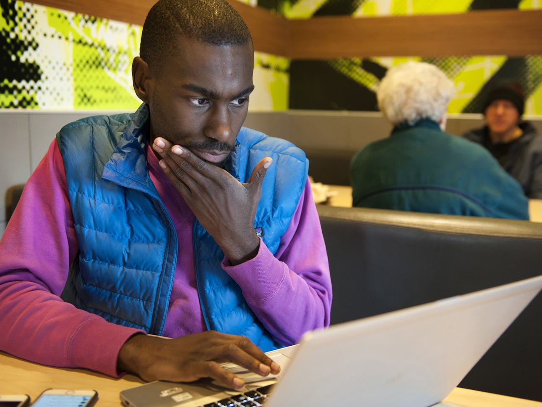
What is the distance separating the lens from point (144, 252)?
105cm

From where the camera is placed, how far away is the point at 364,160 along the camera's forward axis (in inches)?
89.6

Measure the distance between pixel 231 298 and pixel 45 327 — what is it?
0.33 m

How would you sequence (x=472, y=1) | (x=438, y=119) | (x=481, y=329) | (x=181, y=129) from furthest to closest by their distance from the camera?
(x=472, y=1)
(x=438, y=119)
(x=181, y=129)
(x=481, y=329)

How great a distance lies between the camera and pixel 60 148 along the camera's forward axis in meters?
1.09

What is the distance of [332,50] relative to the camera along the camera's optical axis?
14.8ft

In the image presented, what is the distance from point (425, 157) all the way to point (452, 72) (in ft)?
7.84

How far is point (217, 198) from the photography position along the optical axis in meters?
0.98

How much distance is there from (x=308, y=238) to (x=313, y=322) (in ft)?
0.57

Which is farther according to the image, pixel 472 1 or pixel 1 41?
pixel 472 1

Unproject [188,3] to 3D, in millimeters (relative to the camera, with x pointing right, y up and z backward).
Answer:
(-148, 358, -1017)

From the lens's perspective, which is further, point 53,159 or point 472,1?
point 472,1

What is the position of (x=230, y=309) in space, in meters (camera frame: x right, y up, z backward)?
(-0.08, -0.20, -1.08)

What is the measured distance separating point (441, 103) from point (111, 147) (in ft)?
5.18

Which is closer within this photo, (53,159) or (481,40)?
(53,159)

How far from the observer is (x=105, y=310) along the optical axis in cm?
109

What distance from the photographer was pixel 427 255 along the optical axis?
1.65m

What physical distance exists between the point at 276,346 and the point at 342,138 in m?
3.50

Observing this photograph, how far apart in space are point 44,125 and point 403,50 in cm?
307

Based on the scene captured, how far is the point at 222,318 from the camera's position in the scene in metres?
1.06

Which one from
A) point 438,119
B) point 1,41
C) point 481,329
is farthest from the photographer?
point 438,119

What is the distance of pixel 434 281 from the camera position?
65.6 inches

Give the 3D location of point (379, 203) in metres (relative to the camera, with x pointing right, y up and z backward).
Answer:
(0.42, 0.00, -2.17)
